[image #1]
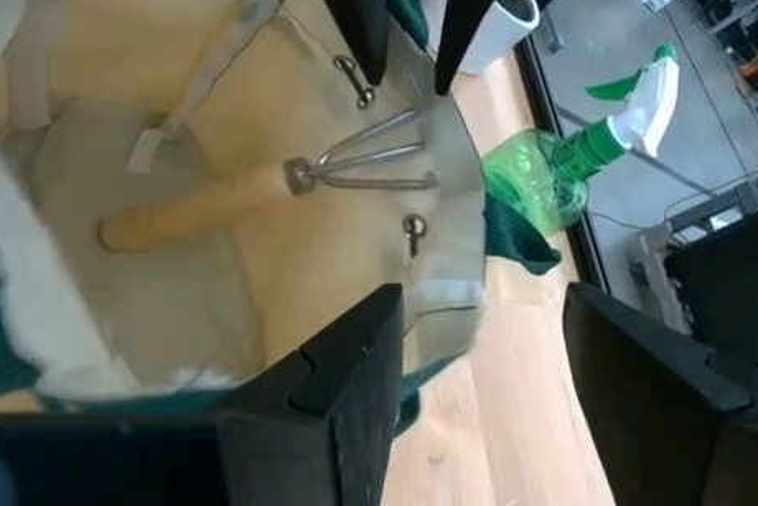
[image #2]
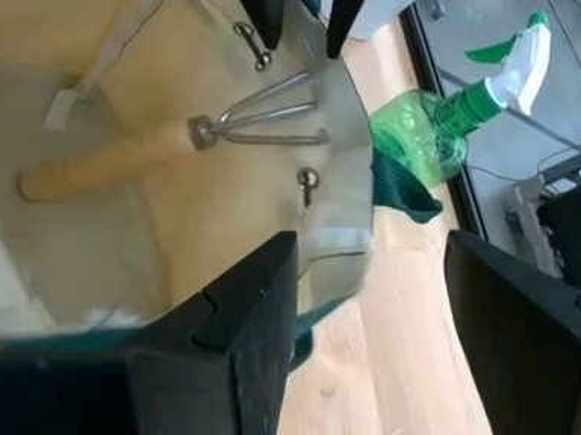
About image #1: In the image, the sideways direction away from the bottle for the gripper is left.
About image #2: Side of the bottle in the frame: right.
